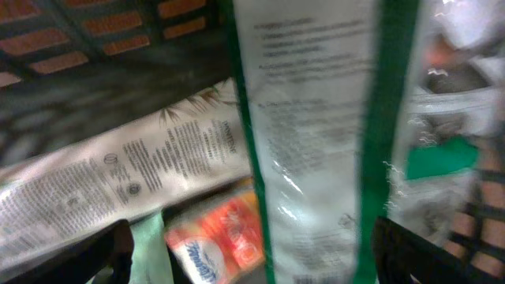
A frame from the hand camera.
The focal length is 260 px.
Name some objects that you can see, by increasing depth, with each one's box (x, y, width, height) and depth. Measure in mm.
black plastic basket: [0, 0, 230, 166]; 155 mm
orange red packet: [165, 180, 99, 104]; 162 mm

